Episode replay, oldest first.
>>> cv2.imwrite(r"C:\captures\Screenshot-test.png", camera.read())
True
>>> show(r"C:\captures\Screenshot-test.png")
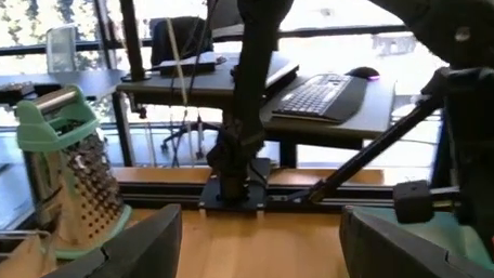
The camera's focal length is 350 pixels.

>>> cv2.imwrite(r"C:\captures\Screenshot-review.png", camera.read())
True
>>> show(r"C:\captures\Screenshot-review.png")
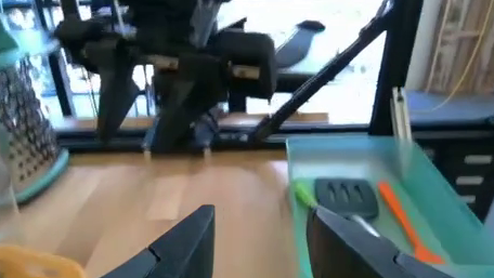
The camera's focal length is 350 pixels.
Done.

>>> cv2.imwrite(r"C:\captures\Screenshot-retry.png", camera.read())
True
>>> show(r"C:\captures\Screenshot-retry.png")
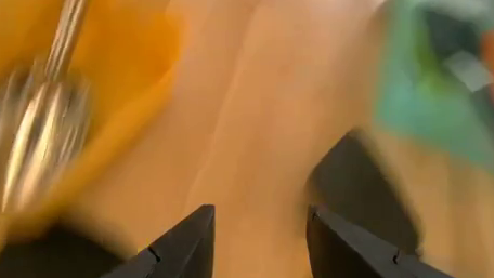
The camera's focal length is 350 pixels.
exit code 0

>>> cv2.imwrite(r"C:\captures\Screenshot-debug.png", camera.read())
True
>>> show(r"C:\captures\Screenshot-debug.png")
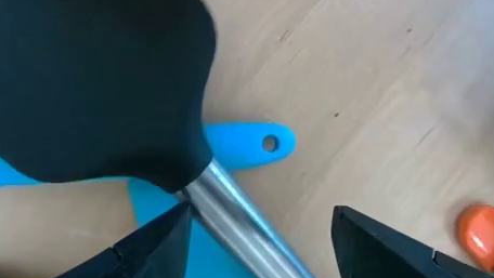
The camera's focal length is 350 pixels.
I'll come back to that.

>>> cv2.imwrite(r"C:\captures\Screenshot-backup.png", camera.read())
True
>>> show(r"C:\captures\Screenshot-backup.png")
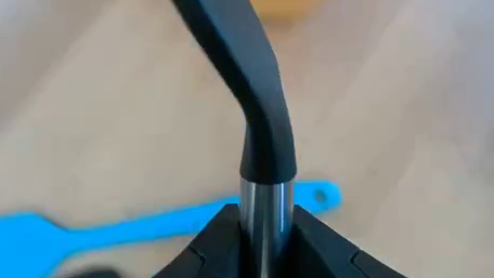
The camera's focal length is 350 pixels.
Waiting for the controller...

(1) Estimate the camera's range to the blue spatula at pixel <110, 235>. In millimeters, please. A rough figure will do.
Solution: 176 millimeters
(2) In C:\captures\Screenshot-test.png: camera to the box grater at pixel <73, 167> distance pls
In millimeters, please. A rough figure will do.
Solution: 507 millimeters
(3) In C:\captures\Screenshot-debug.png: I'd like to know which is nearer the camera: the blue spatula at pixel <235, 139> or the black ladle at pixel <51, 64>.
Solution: the black ladle
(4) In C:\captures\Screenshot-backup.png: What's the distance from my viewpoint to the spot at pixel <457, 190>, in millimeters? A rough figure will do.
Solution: 187 millimeters
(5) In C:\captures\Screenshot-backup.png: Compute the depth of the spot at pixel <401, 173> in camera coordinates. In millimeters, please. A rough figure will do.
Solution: 188 millimeters
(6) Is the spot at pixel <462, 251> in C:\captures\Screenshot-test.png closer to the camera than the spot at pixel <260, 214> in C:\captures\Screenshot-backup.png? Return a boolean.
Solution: false
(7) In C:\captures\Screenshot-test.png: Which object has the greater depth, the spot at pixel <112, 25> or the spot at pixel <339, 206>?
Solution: the spot at pixel <112, 25>
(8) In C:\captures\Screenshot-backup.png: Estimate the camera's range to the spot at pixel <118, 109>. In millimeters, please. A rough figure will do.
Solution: 194 millimeters
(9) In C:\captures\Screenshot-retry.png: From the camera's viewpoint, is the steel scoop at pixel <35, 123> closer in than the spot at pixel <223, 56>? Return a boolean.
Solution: true
